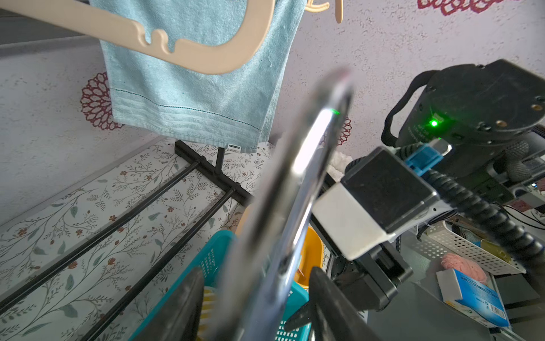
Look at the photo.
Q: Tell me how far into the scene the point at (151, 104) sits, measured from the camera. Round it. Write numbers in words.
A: fifteen inches
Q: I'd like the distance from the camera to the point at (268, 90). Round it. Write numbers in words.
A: fourteen inches
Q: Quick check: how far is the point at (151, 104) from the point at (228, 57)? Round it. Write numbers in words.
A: thirteen inches
